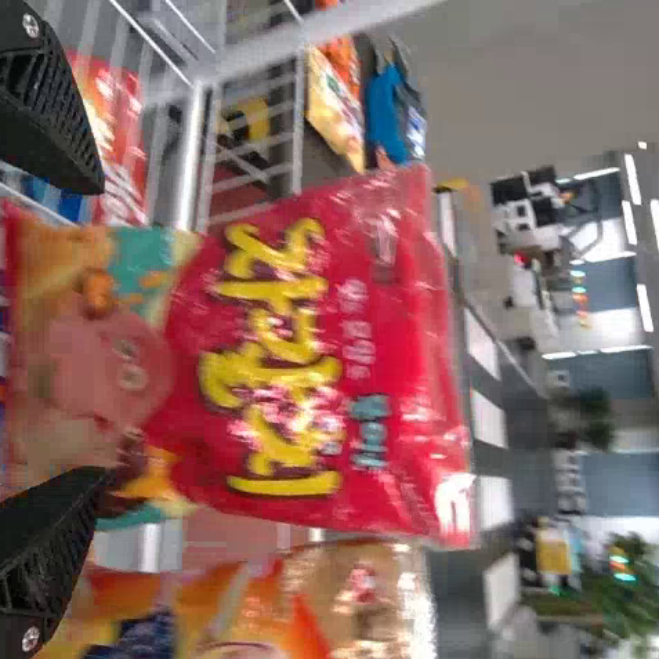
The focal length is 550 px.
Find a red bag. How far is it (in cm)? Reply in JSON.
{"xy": [310, 413], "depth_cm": 21.5}
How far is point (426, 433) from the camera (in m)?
0.222
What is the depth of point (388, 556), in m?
0.223
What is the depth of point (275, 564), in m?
0.224
